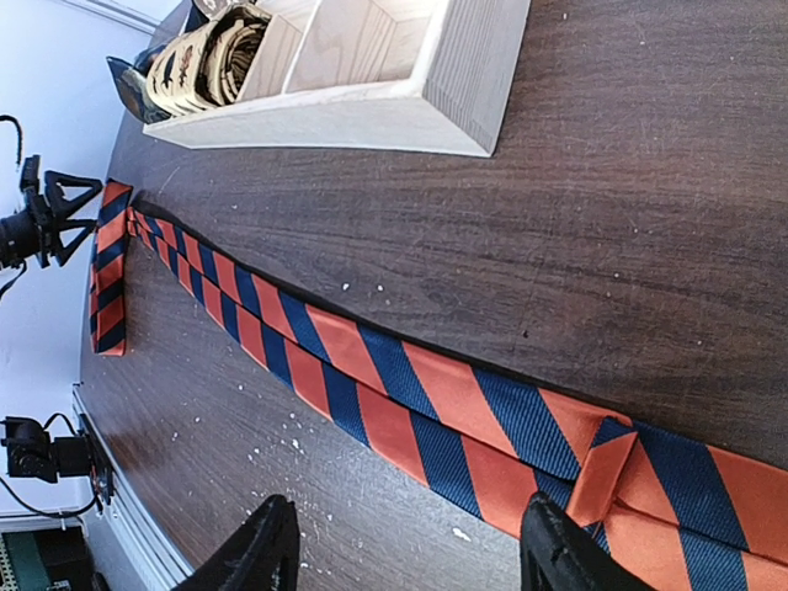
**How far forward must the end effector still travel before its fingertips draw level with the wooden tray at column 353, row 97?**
89 millimetres

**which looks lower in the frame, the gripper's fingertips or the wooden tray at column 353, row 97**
The gripper's fingertips

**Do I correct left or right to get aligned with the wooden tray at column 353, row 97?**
Left

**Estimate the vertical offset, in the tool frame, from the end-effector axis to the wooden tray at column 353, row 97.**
Up by 95 millimetres

